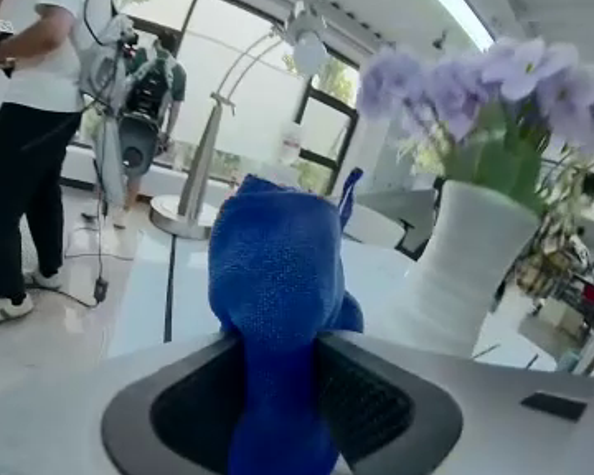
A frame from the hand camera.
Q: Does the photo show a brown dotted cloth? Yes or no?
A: No.
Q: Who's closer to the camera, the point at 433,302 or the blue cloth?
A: The blue cloth.
